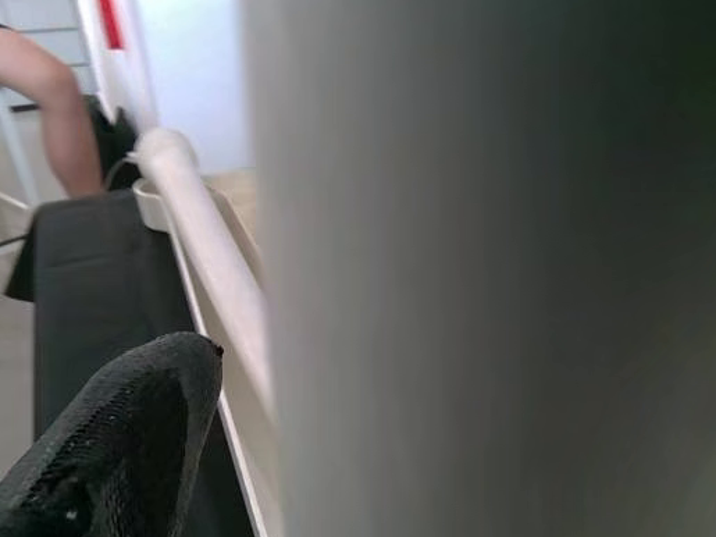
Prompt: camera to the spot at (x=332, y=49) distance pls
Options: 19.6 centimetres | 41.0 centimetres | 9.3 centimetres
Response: 9.3 centimetres

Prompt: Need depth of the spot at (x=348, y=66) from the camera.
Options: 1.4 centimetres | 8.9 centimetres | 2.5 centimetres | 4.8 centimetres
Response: 8.9 centimetres

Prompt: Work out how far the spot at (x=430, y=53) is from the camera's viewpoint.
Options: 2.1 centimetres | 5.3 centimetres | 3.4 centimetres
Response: 5.3 centimetres

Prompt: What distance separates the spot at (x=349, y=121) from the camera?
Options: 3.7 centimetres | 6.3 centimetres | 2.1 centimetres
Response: 6.3 centimetres

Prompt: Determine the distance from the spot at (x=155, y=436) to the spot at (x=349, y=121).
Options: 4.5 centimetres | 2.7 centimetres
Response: 4.5 centimetres

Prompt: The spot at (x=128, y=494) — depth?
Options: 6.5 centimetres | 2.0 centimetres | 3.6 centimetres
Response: 6.5 centimetres

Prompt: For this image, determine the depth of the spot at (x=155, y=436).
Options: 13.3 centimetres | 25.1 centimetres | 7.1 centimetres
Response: 7.1 centimetres

